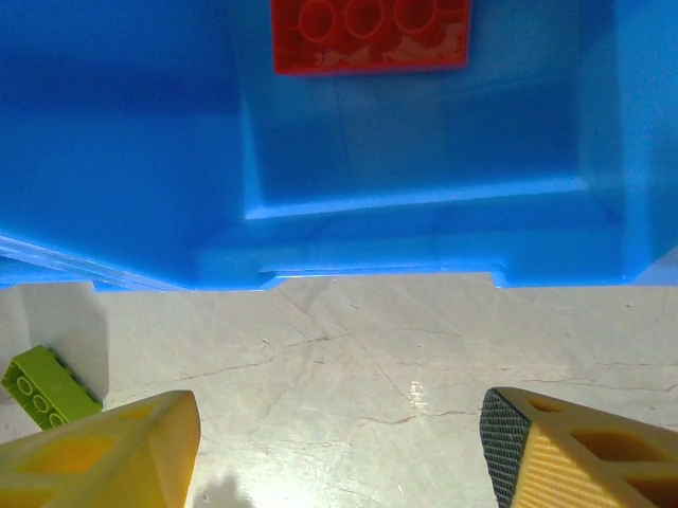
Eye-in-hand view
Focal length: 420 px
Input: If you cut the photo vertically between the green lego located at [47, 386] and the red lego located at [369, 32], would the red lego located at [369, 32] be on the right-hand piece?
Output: Yes.
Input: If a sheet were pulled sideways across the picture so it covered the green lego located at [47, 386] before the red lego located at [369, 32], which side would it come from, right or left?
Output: Left.
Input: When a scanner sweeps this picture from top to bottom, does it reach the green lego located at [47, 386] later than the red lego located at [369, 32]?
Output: Yes.
